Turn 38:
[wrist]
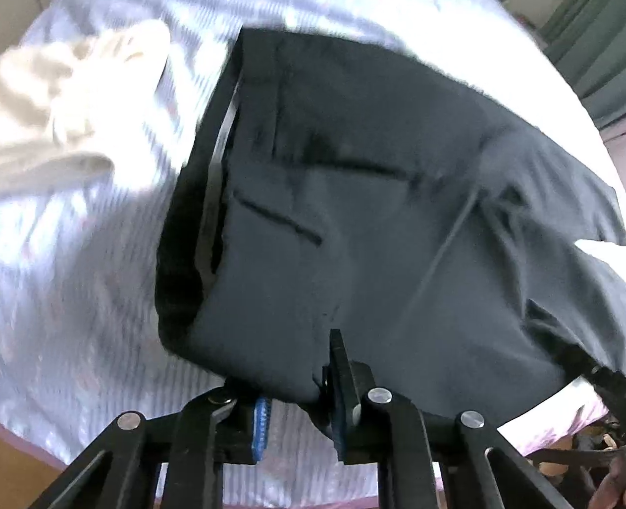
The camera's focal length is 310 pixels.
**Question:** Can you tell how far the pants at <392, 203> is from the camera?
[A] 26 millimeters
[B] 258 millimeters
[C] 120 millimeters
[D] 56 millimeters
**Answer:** B

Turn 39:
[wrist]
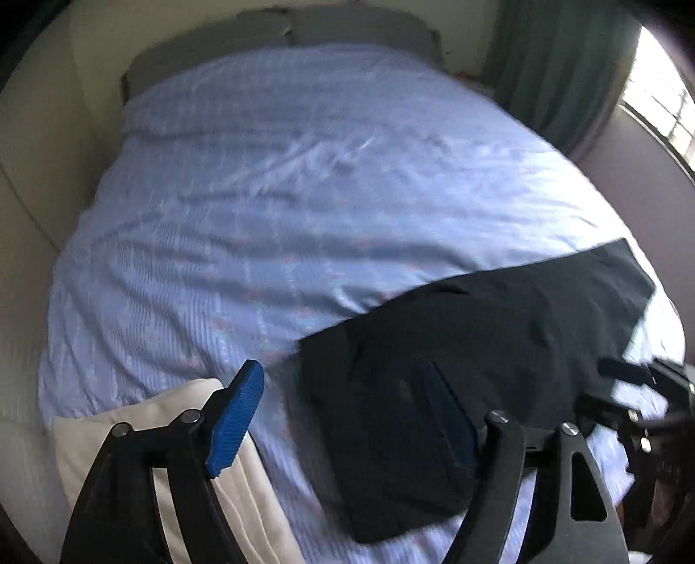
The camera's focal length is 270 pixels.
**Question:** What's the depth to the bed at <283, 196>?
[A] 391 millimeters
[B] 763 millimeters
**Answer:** A

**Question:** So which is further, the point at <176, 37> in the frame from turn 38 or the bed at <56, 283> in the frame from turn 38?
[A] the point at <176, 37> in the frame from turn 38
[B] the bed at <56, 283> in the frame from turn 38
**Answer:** A

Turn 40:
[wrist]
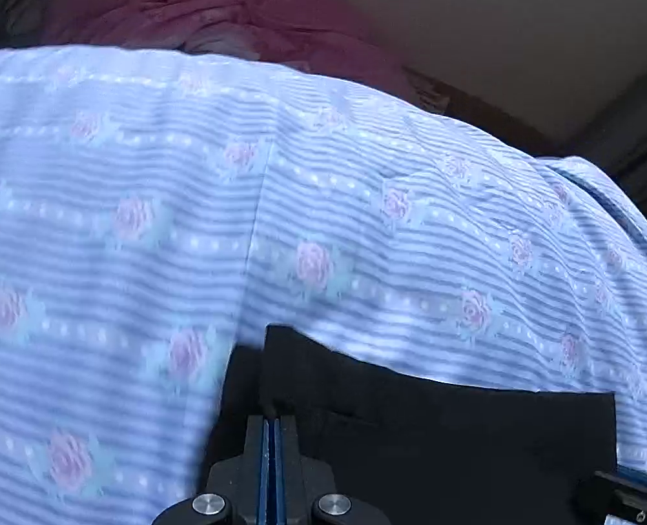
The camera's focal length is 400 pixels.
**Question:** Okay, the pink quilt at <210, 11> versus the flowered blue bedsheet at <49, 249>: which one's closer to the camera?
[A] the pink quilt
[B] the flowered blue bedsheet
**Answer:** B

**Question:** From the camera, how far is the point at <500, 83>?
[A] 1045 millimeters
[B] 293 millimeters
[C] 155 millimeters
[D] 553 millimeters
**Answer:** A

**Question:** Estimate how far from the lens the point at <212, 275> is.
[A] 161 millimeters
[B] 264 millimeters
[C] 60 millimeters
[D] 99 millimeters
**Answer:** A

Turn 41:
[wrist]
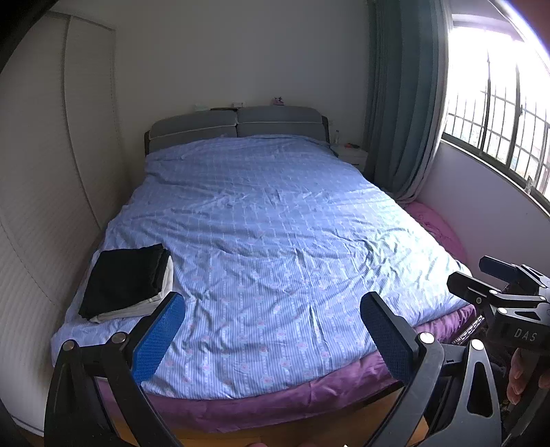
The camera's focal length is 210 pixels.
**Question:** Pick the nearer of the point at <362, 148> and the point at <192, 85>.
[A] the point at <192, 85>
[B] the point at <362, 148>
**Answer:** A

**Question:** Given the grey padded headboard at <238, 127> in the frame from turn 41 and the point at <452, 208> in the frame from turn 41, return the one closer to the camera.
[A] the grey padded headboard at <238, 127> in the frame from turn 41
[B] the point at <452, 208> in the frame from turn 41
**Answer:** B

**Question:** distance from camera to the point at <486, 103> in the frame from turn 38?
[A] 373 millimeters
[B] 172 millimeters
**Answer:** A

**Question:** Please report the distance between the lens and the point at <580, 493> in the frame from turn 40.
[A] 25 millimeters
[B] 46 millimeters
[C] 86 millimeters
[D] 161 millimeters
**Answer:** D

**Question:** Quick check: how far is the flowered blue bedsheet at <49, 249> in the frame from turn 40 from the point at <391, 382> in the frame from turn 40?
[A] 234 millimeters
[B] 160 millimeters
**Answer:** B

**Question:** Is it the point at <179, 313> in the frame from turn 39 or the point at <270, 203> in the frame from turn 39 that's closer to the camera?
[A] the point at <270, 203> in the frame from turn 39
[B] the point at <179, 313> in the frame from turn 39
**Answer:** B

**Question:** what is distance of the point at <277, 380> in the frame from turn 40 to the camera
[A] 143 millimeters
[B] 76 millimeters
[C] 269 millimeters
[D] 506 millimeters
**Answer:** A

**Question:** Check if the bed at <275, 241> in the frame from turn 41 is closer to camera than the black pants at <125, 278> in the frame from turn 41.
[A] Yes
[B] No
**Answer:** B

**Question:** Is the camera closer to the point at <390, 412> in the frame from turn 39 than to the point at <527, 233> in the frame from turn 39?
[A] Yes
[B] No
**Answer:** A

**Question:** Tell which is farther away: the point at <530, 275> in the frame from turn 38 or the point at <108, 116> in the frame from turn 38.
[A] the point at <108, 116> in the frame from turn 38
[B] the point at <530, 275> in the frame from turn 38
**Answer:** B

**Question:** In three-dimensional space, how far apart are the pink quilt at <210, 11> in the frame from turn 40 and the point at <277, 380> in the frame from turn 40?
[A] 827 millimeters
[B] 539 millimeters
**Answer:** A

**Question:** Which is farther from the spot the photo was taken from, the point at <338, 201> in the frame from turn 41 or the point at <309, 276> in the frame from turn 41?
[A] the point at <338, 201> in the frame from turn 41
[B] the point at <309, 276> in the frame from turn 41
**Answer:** A

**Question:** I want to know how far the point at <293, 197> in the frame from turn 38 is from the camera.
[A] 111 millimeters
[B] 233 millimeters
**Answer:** B

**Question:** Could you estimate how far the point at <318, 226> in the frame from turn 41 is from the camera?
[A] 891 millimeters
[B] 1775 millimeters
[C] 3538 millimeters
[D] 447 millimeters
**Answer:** A

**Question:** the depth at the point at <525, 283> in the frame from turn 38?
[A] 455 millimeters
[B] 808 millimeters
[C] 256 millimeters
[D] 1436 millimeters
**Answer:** C

